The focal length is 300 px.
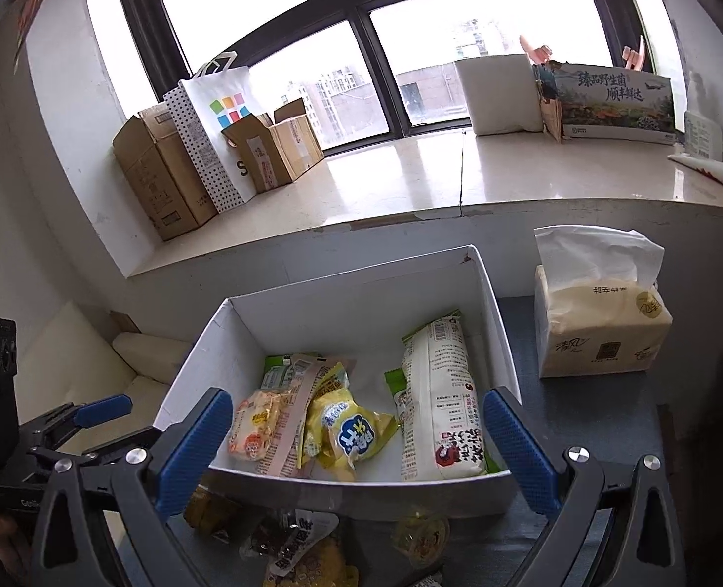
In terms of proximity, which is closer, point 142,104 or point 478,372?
point 478,372

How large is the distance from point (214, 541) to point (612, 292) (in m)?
0.460

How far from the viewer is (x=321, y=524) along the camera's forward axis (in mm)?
193

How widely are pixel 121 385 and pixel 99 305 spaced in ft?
1.188

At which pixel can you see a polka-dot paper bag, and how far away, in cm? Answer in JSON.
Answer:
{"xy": [212, 125], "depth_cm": 63.0}

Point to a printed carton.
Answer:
[617, 103]

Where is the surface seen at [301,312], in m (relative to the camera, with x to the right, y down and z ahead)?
(-0.067, 0.021, 0.336)

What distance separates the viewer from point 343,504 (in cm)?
16.4

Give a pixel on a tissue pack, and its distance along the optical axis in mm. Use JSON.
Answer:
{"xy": [602, 328], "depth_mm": 194}

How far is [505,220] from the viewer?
30.5cm

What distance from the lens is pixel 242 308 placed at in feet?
1.137

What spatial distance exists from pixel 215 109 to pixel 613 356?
0.932 m

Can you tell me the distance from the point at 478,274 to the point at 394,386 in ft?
0.461

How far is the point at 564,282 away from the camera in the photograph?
0.230 m

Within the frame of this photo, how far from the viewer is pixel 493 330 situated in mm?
218

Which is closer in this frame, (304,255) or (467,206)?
(467,206)

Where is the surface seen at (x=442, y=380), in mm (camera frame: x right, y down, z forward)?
(66, 69, 231)

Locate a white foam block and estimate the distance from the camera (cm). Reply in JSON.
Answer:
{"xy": [501, 96], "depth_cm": 48.0}

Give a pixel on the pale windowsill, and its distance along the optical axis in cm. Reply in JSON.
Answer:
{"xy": [410, 179], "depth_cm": 43.9}

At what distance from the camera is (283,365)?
0.377 meters

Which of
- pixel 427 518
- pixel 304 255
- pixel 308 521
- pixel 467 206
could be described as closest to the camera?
pixel 427 518

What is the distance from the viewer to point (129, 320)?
92.1 cm
